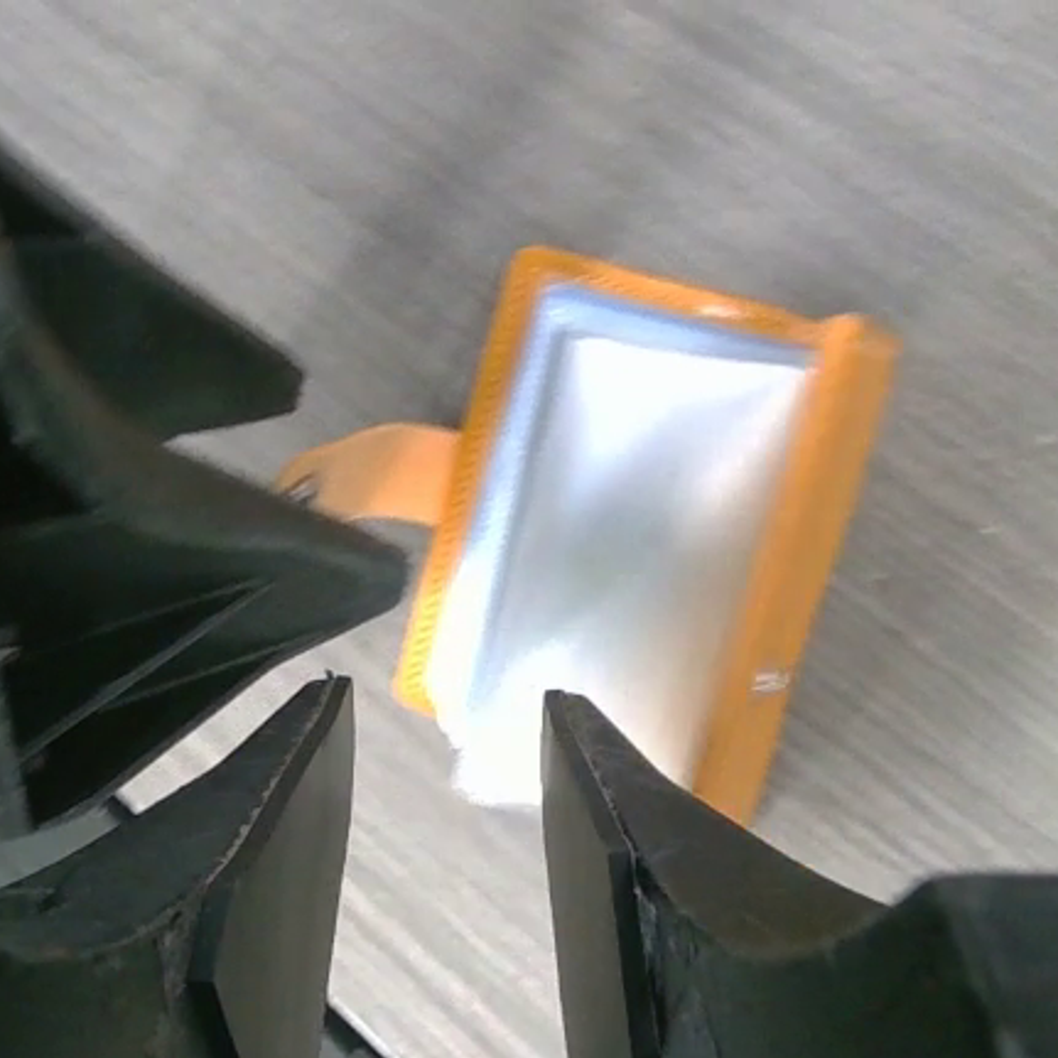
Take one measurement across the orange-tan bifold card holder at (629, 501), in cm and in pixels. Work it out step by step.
Real size ≈ 11.3 cm
Edge pixels: (286, 473), (823, 593)
Size in pixels = √((823 - 286)² + (593 - 473)²) = 550 px
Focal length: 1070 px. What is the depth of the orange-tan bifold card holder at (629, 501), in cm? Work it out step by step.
Distance = focal length × real size / size in pixels = 1070 × 11.3 / 550 = 22.0 cm
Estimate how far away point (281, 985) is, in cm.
9.5
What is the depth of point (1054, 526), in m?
0.191
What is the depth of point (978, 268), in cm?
19.0
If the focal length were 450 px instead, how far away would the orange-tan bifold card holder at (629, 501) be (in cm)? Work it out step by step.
Distance = focal length × real size / size in pixels = 450 × 11.3 / 550 = 9.2 cm
